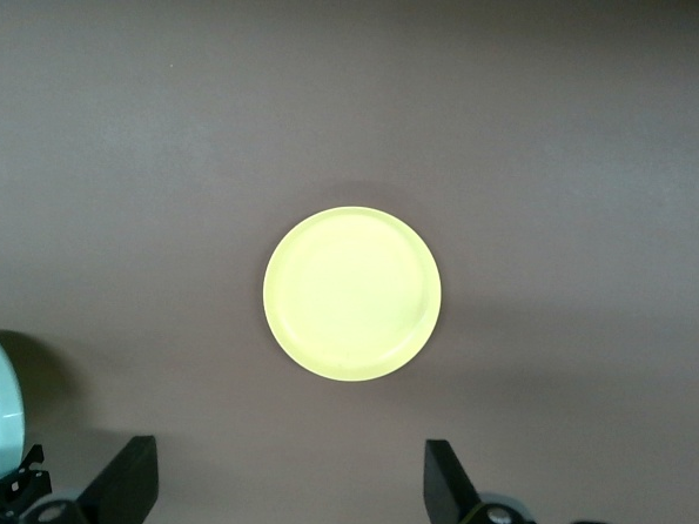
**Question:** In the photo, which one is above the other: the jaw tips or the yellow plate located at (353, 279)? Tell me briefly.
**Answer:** The yellow plate located at (353, 279) appears above the jaw tips in the photo.

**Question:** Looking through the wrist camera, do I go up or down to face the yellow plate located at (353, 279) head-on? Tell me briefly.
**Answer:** It's up.

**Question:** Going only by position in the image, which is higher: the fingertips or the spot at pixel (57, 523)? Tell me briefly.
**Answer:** In the image, the fingertips appear higher than the spot at pixel (57, 523).

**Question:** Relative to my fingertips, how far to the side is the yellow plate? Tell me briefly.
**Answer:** My estimate is 4.3 cm to the right.

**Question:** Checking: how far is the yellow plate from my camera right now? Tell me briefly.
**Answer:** That's 48.6 cm.

